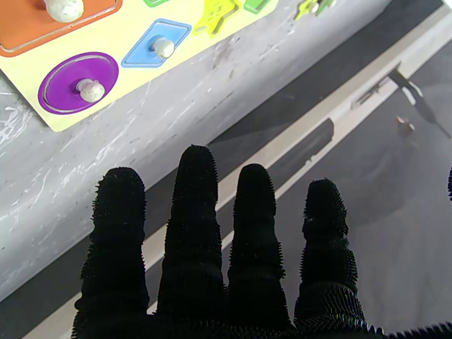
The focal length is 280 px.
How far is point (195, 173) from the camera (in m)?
0.111
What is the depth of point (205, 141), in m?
0.513
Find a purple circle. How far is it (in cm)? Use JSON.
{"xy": [92, 65], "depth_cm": 16.2}
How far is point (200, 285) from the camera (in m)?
0.085
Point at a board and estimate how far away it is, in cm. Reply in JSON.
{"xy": [82, 33], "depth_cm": 14.1}
